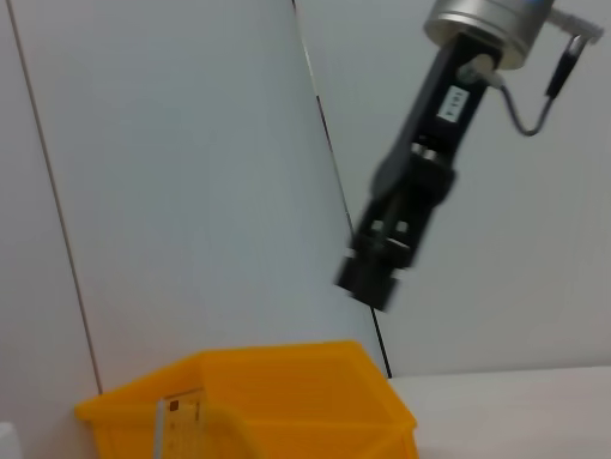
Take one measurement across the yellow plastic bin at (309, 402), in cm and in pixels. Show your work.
Physical span ≈ 24.0 cm
Opposite edges: (92, 400), (398, 400)
Apparent span = 398 - 92 = 306 px
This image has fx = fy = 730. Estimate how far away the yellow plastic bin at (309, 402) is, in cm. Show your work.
Distance from the camera = focal length · physical span / apparent span = 730 · 24.0 / 306 = 57.3 cm
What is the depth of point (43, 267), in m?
0.592
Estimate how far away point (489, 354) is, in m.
0.815
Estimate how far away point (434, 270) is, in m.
0.844
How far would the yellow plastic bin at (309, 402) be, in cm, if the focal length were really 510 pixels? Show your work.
Distance from the camera = focal length · physical span / apparent span = 510 · 24.0 / 306 = 40.0 cm
